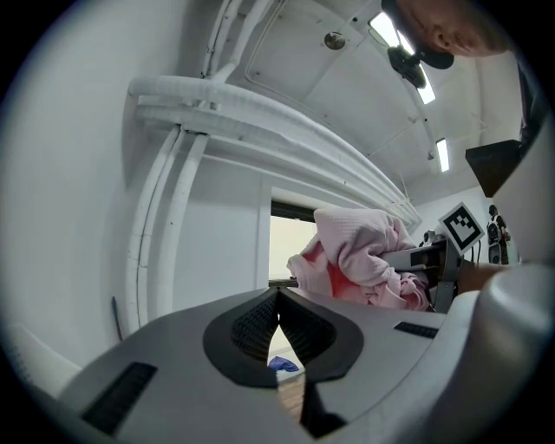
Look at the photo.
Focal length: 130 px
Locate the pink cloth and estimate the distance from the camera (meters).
(361, 257), 0.16 meters
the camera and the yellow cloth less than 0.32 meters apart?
This photo doesn't show any yellow cloth.
